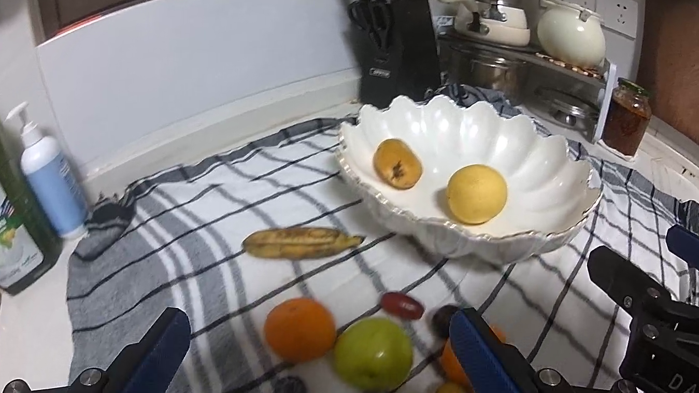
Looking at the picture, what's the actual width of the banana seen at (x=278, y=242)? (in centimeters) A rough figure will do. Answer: It's about 3 centimeters across.
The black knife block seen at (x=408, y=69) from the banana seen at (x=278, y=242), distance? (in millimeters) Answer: Looks like 404 millimeters.
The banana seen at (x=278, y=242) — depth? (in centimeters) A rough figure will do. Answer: Depth: 27 centimeters.
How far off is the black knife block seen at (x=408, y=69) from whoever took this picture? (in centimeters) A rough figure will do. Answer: 49 centimeters from the camera.
